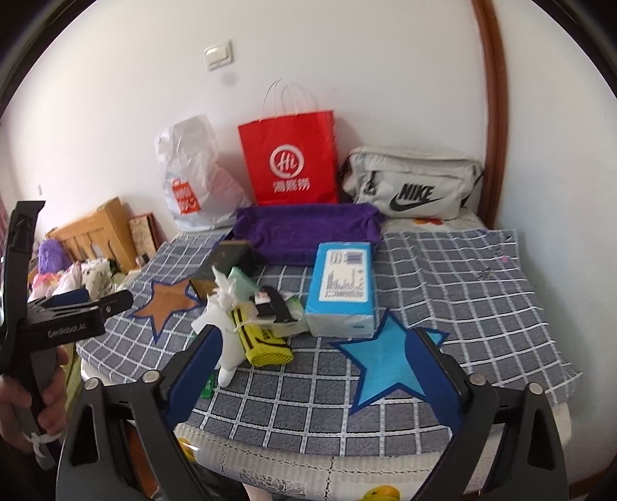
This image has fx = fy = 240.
1. To shrink the gap between the blue star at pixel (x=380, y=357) and the white plush toy, which way in the picture should the blue star be slid, right or left?
Left
2. The arm must reach the blue tissue pack, starting from the white plush toy; which direction across the image is that, left or right?
Right
